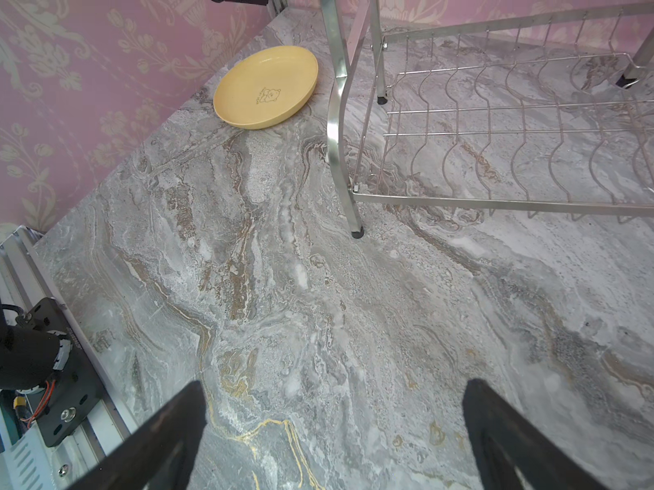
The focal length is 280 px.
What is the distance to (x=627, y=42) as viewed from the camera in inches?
14.42

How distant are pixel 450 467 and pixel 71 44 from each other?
77.4cm

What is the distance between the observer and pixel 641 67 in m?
0.329

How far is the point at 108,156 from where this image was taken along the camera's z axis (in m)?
0.584

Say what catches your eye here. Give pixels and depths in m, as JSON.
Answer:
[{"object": "yellow plate", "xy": [266, 87], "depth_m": 0.521}]

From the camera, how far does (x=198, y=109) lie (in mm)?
555

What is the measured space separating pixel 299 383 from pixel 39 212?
24.20 inches

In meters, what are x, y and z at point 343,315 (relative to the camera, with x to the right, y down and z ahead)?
(0.018, 0.072, 0.306)

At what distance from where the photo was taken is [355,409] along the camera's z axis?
265 millimetres

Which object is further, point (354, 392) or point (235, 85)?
point (235, 85)

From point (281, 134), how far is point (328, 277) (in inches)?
10.27

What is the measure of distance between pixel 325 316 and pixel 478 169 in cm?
25.6

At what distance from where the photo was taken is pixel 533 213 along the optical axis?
301mm

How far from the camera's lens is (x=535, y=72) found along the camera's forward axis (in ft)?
1.271

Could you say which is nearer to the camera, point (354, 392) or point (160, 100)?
point (354, 392)

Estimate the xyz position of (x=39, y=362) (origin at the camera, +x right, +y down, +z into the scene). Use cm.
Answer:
(-33.9, 13.0, 33.6)

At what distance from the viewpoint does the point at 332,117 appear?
23.9 cm

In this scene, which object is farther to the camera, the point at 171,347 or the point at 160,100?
the point at 160,100
